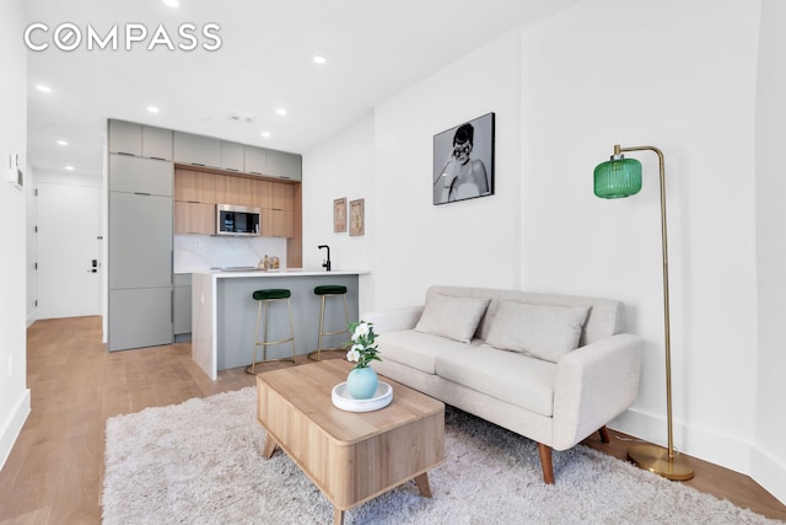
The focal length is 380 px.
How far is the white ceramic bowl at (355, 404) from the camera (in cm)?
162.2
